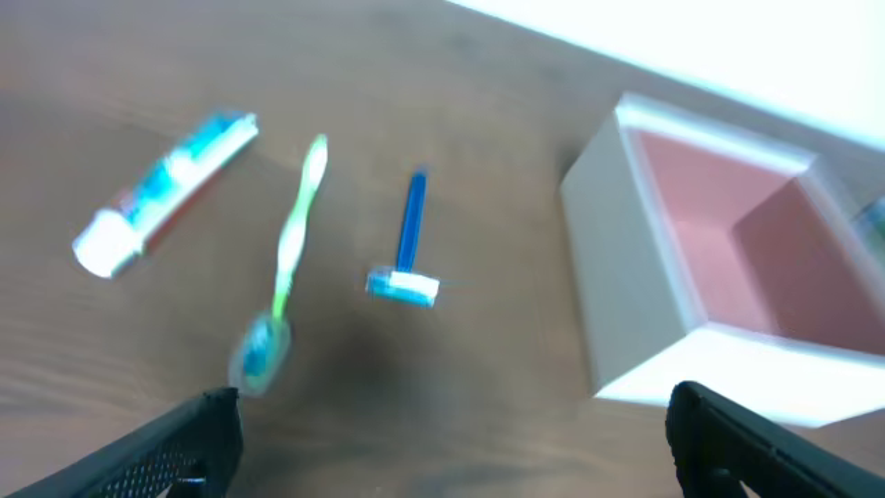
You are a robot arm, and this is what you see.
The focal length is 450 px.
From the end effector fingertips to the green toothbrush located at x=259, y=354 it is 17.4 centimeters.
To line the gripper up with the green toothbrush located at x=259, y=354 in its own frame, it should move 9.8 centimeters left and 8.2 centimeters down.
